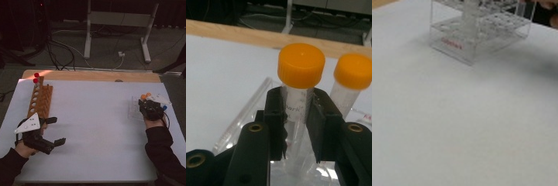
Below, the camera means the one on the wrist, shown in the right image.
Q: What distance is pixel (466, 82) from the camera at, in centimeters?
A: 38.9 centimeters
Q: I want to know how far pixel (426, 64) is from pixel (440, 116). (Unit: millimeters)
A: 112 millimeters
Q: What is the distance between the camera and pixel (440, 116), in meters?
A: 0.326 meters
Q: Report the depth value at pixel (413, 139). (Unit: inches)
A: 11.5 inches
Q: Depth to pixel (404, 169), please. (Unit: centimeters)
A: 25.9 centimeters
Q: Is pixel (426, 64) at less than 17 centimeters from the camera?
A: no
